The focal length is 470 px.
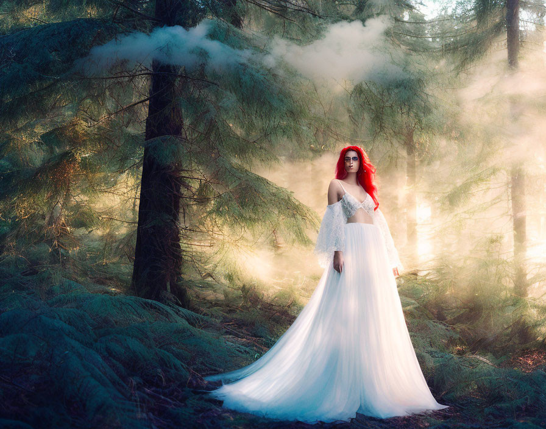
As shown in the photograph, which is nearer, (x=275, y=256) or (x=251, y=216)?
(x=251, y=216)

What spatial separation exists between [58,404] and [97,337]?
1009mm

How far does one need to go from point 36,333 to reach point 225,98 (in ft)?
11.6

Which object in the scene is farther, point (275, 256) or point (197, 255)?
point (275, 256)

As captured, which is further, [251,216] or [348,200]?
[251,216]

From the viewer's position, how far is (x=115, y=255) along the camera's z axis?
21.6 ft

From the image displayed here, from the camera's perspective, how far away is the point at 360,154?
13.8ft

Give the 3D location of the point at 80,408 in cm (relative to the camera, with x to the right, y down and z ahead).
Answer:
(-102, 103, 250)

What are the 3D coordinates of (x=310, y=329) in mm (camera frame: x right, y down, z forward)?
(320, 981, 4012)

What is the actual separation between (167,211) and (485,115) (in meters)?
5.53

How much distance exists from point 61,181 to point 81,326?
108 inches

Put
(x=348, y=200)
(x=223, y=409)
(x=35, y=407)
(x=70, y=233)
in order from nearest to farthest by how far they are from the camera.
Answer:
1. (x=35, y=407)
2. (x=223, y=409)
3. (x=348, y=200)
4. (x=70, y=233)

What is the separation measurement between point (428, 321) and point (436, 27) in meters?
9.43

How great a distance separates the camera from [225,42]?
522 cm

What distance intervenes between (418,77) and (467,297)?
4177mm

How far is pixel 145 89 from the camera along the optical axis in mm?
6832

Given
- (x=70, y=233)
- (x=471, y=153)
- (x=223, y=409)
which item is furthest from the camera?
(x=471, y=153)

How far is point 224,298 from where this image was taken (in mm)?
7246

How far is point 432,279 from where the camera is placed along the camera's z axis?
28.1 feet

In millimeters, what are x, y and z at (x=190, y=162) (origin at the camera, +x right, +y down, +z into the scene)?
(-957, -604, 5441)

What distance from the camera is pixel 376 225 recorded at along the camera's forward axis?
167 inches

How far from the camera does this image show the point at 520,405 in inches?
149

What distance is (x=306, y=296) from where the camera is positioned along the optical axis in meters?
7.51
